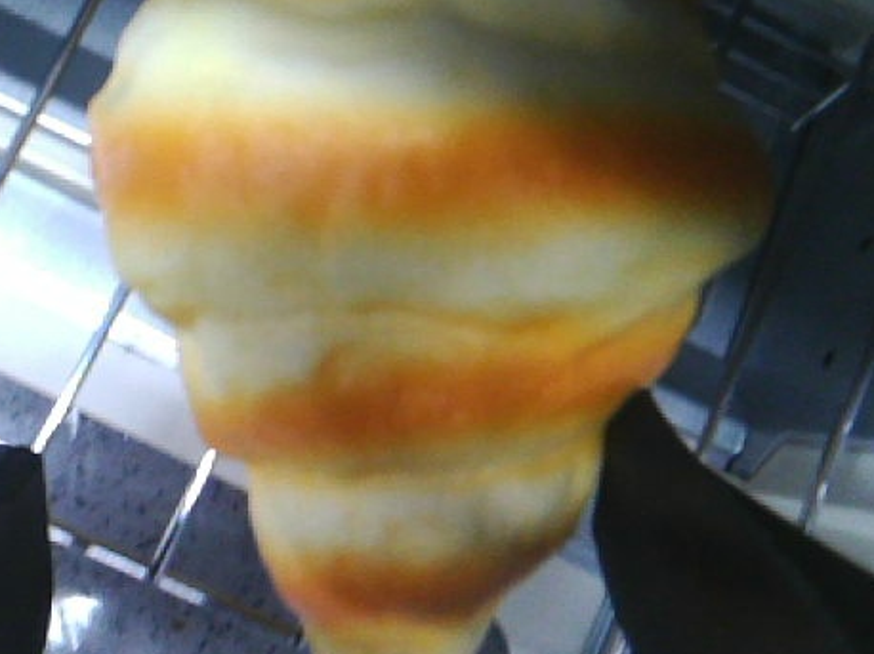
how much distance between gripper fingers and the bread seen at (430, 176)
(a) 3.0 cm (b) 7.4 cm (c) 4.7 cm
c
